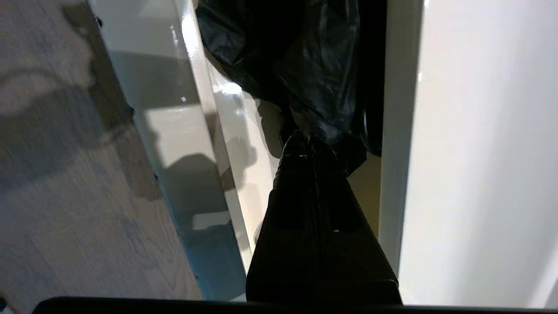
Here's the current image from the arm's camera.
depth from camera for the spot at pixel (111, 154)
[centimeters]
About 46.7 centimeters.

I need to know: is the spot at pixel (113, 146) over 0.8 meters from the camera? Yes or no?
no

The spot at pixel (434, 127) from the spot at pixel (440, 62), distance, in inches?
I'd say 1.1 inches.

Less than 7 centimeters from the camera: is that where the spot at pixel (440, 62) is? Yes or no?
no

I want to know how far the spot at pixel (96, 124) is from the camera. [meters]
Somewhere near 0.443 meters.

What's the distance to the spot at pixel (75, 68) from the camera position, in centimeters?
Around 40.6 centimeters.

